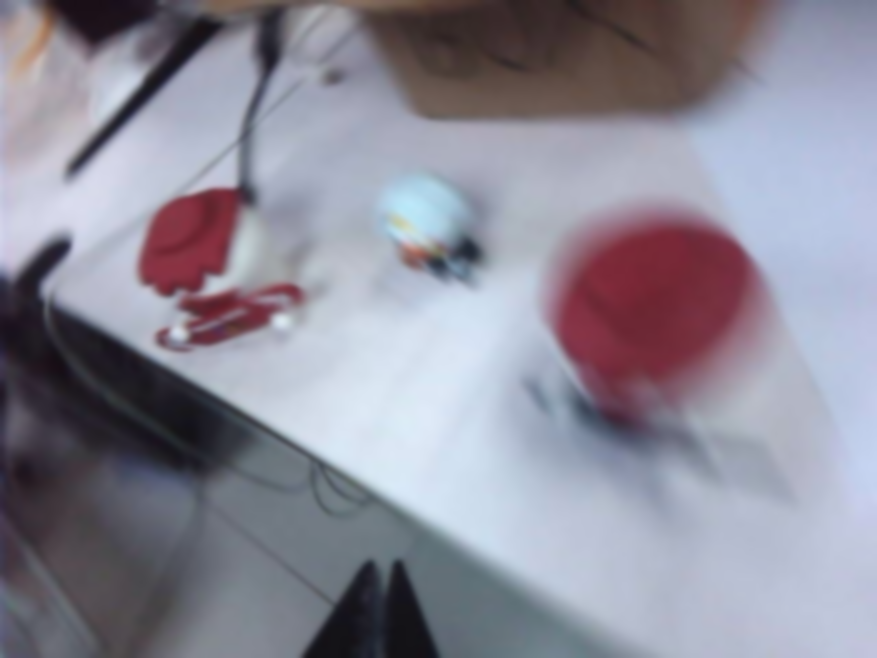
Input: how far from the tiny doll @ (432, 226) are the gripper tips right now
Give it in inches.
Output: 8.0
